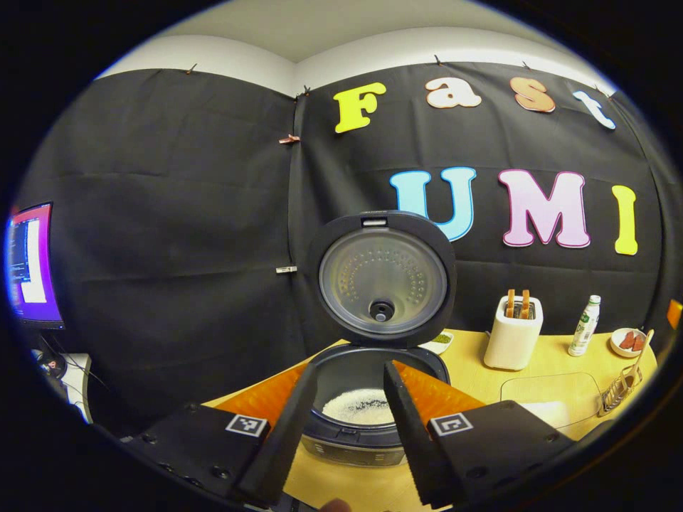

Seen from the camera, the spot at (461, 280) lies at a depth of seventy-two centimetres.
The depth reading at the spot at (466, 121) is sixty-four centimetres.
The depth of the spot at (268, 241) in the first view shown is ninety-nine centimetres.
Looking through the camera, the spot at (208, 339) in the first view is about seventy-five centimetres away.
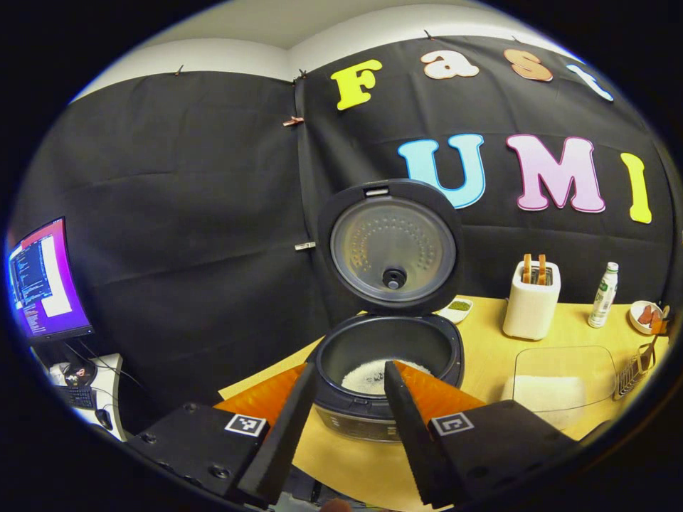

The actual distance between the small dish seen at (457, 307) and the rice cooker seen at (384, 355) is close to thirty-five centimetres.
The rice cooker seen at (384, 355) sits forty-two centimetres from the camera.
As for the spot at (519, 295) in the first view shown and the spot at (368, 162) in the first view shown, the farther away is the spot at (368, 162) in the first view shown.
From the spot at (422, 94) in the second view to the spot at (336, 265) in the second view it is eighty-two centimetres.
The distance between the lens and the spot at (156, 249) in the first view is sixty-one centimetres.
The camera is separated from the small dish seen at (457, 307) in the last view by sixty-three centimetres.
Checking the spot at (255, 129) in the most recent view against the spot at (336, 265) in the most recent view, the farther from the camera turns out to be the spot at (255, 129) in the most recent view.
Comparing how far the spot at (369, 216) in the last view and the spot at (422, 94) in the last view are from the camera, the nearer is the spot at (369, 216) in the last view.
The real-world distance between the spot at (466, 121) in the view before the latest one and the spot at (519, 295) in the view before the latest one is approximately seventy-eight centimetres.
